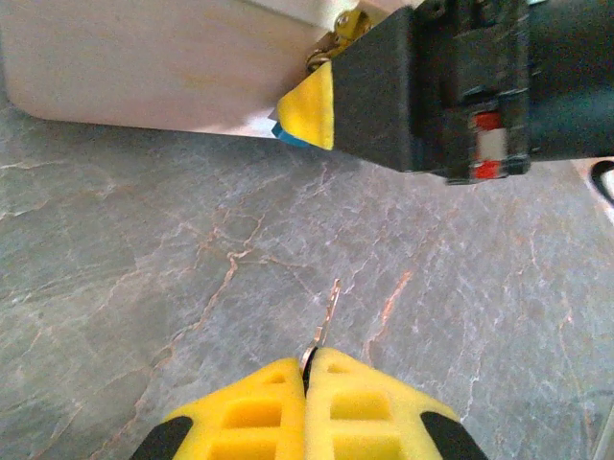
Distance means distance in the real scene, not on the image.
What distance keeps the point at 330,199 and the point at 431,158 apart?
11.8cm

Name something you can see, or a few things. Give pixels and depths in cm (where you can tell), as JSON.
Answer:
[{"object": "key", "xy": [328, 310]}, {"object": "brass hasp", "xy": [345, 23], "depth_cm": 15.6}, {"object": "padlock", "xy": [286, 137]}]

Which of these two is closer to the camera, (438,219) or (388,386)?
(388,386)

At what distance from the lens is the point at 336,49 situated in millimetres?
165

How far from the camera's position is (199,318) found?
0.563ft

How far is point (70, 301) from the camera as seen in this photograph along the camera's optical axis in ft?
0.481

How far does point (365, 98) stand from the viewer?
0.147m

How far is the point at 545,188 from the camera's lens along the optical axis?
1.625ft

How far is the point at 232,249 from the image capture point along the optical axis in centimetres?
19.6

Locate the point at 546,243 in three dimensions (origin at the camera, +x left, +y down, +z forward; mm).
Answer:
(-275, 15, 421)

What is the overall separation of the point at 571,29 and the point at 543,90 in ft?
0.059

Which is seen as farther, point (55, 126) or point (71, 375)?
point (55, 126)

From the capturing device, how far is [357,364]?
0.084 meters

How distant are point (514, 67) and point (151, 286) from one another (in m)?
0.156

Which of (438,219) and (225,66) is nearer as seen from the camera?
(225,66)

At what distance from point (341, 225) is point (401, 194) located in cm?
8.1

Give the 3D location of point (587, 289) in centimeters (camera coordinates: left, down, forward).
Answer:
(-32.8, 6.8, 42.9)

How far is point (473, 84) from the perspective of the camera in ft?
0.352
